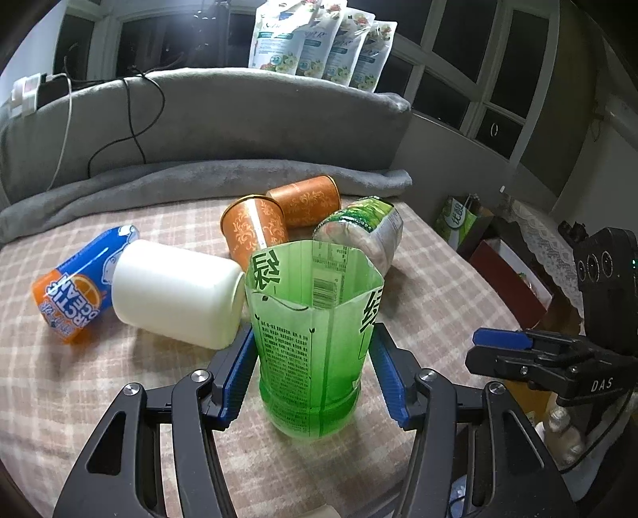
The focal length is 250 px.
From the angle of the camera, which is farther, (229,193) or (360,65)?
(360,65)

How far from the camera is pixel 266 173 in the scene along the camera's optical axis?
364mm

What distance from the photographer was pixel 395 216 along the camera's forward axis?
0.903 ft

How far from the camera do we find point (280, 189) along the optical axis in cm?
29.6

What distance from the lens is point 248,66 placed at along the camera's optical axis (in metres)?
0.39

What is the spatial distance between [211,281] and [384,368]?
0.12 metres

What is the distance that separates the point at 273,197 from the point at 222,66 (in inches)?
11.58

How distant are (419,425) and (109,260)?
0.770 ft

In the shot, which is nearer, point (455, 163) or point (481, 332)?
point (481, 332)

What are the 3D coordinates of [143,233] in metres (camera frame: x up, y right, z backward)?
(0.042, -0.224, -0.264)

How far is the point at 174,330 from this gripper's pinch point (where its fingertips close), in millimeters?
102

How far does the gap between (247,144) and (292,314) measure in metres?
0.36

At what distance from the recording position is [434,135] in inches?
19.06

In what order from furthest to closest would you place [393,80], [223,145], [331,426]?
[393,80]
[223,145]
[331,426]

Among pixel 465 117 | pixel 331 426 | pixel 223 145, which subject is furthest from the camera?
pixel 465 117

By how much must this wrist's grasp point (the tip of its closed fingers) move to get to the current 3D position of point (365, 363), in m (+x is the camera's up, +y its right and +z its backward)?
(-0.054, 0.046, -0.075)

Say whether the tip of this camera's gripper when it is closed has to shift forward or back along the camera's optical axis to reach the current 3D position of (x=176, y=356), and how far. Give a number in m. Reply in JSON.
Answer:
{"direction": "forward", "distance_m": 0.040}

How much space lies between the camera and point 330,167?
1.309ft

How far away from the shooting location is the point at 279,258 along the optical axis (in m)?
0.12

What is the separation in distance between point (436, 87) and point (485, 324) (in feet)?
5.30

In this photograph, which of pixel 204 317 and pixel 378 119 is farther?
pixel 378 119

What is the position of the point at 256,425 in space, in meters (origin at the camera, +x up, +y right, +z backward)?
(-0.117, -0.042, -0.148)

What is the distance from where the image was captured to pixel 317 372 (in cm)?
9.7

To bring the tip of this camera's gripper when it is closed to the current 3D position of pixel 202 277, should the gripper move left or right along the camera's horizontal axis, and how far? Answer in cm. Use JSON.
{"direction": "left", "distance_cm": 7.5}

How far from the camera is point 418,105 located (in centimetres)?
121.8

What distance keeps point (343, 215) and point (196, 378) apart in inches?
7.51

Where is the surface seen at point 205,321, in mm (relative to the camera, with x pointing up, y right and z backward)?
(-37, -72, -147)
